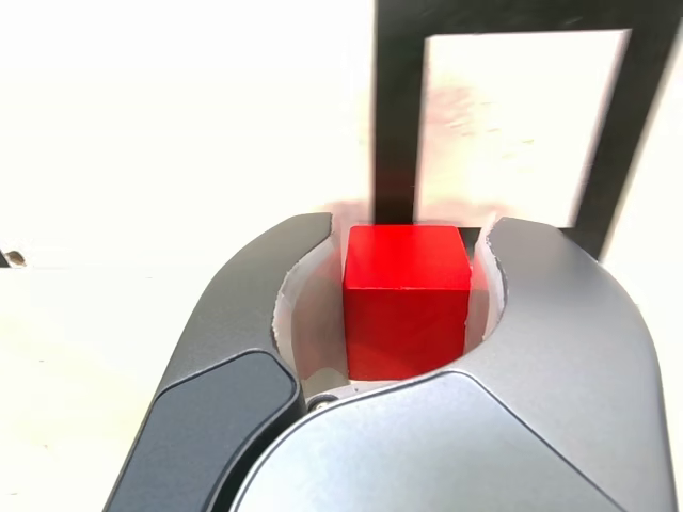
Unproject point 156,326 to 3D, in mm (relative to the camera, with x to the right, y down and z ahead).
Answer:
(-91, 35, 207)

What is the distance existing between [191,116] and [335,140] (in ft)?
0.176

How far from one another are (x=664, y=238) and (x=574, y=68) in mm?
82

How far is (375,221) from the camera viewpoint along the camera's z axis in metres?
0.171

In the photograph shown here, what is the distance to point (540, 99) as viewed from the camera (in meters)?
0.143

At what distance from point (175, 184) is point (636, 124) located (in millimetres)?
173

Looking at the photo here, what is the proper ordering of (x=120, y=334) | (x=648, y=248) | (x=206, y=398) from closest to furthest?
(x=206, y=398)
(x=648, y=248)
(x=120, y=334)

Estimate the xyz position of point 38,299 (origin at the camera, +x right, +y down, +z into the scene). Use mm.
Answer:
(-147, 21, 202)

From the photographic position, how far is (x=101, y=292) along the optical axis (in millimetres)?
198

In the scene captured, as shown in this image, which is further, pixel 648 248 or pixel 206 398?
pixel 648 248

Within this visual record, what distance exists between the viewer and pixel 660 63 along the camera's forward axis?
136mm

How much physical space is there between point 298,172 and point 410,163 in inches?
1.69

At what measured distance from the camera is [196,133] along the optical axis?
0.156 meters

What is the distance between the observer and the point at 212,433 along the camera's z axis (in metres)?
0.062

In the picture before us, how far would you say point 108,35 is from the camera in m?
0.141

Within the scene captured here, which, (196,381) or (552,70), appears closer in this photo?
(196,381)

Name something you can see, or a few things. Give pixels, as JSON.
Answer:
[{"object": "red cube", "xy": [408, 301]}]

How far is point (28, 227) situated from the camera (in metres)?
0.182
